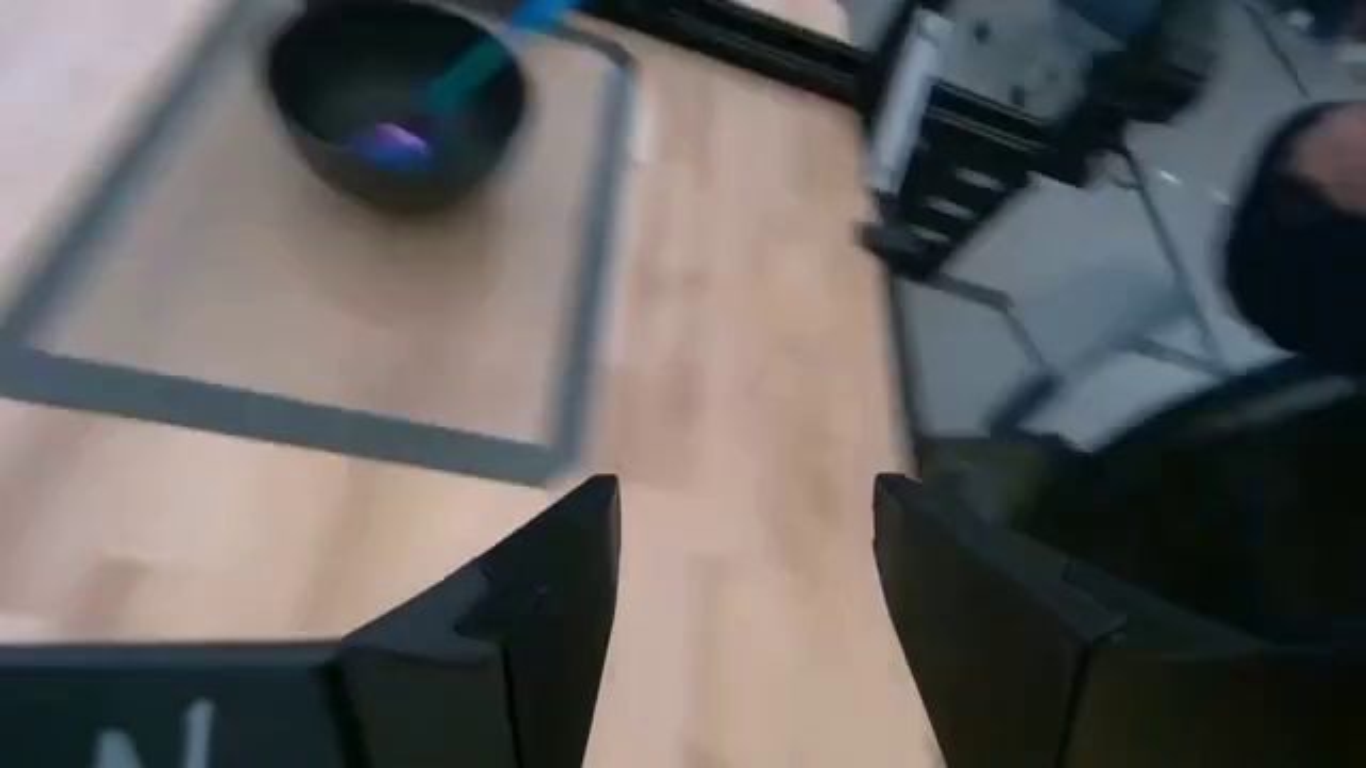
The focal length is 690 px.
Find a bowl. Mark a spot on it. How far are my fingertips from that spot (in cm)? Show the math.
Where the fingertips would meet: pixel (753, 511), depth ≈ 11.0 cm
Bowl: pixel (357, 54), depth ≈ 43.1 cm
Ahead = object depth − fingertip depth = 43.1 − 11.0 = 32.1 cm
Right of the fingertips ≈ -21.9 cm
Down from the fingertips ≈ -23.1 cm
Distance = √(ahead² + right² + down²) = √(32.1² + (-21.9)² + (-23.1)²) = 45.2 cm
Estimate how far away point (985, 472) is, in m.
0.426
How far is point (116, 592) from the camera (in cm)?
29.3
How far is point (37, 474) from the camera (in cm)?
30.4
